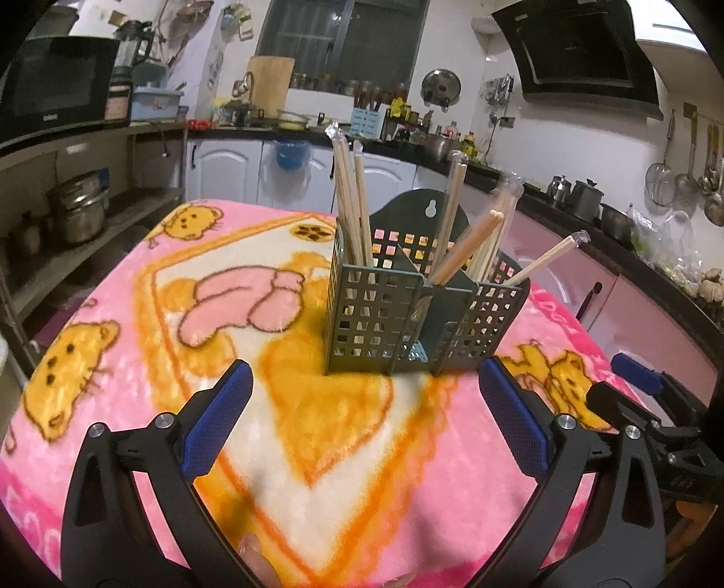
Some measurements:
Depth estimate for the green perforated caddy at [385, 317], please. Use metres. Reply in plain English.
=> From where the picture was taken, the green perforated caddy at [385, 317] is about 0.218 metres away.
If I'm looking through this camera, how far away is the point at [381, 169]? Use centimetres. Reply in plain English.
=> The estimated depth of the point at [381, 169] from the camera is 137.0 centimetres.
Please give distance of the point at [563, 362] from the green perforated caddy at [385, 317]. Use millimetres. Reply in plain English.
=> The distance separating the point at [563, 362] and the green perforated caddy at [385, 317] is roughly 294 millimetres.
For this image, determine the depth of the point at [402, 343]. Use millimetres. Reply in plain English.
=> The point at [402, 343] sits 235 millimetres from the camera.
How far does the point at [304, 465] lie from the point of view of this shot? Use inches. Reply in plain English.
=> Seen from the camera, the point at [304, 465] lies at a depth of 6.3 inches.
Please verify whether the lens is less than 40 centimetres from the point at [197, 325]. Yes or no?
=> Yes
